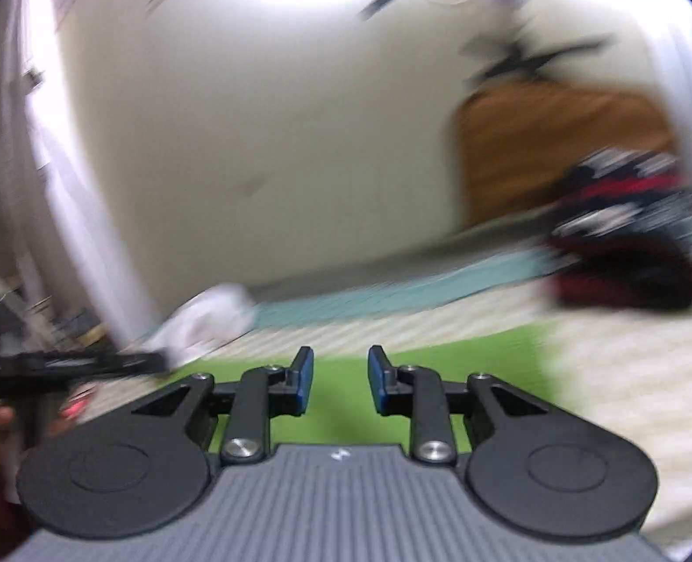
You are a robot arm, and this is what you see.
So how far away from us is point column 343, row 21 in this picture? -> ~14.2 in
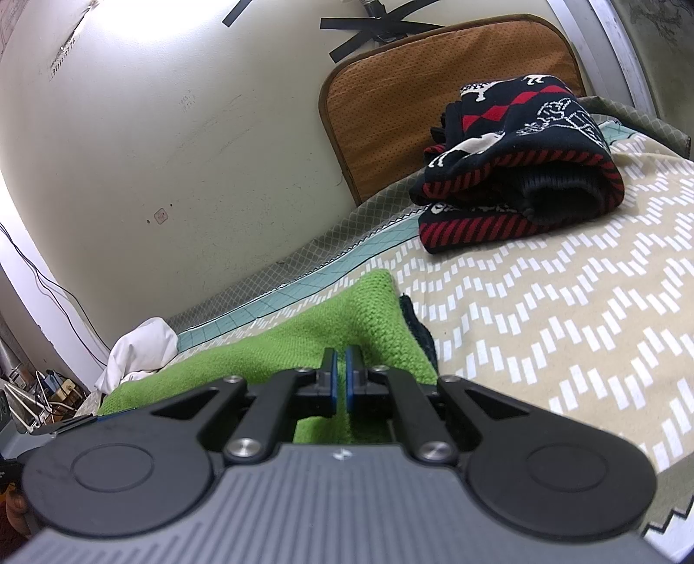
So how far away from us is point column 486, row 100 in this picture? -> ~10.1 in
